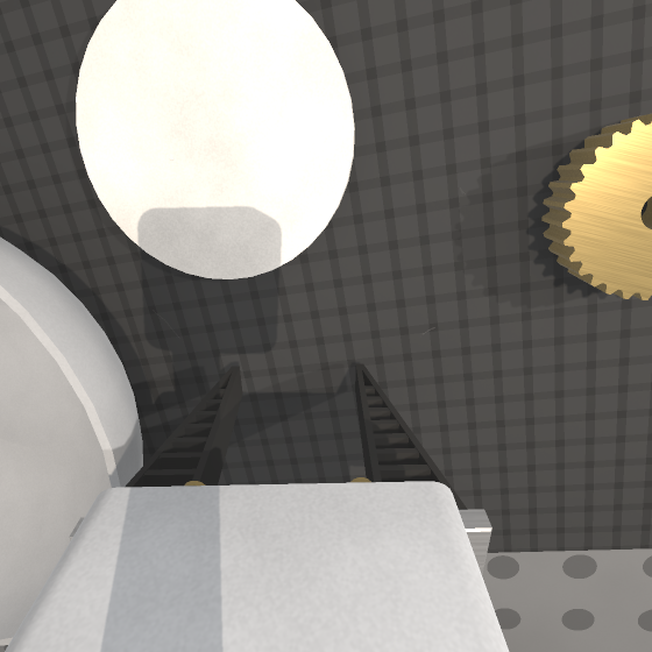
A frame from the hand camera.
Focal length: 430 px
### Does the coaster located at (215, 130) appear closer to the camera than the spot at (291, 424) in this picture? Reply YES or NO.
YES

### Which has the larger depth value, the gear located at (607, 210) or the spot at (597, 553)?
the spot at (597, 553)

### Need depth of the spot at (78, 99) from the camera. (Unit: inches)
5.7 inches

